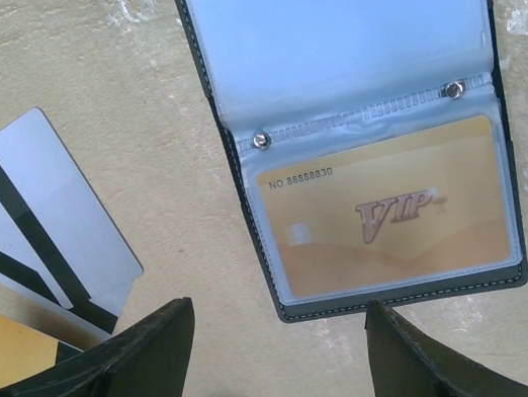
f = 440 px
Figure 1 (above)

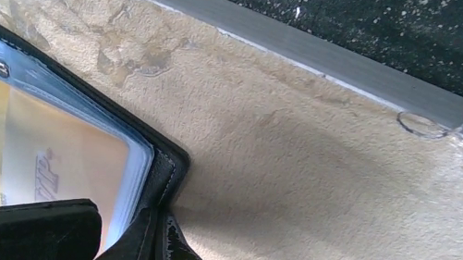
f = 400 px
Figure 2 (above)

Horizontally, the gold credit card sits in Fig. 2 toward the left.
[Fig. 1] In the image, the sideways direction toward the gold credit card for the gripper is right.
